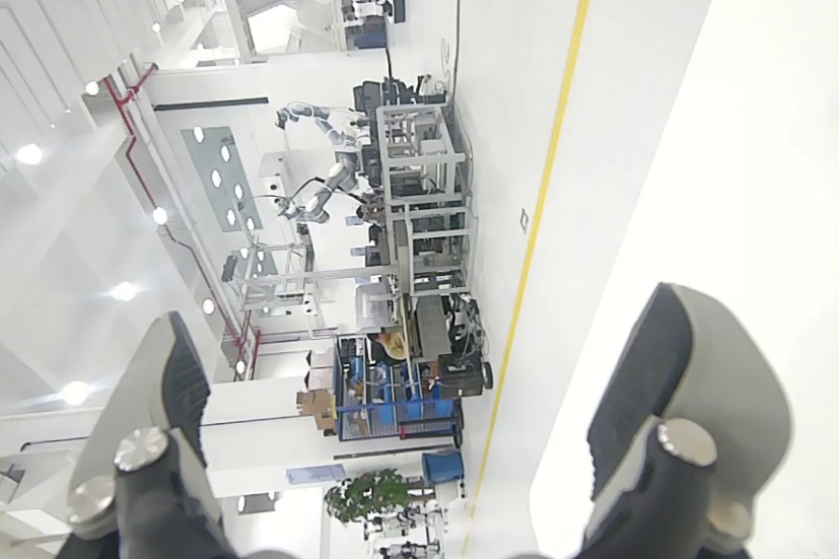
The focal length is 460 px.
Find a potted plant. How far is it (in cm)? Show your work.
Position in the image: (379, 490)
Edges: (327, 509), (408, 482)
Apparent size = √((408 - 327)² + (509 - 482)²) = 85 px
True size ≈ 110.9 cm
Depth = focal length × true size / apparent size = 460 × 110.9 / 85 = 600.2 cm
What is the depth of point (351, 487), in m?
5.823
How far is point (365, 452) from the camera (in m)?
5.676
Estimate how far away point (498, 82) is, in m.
3.041
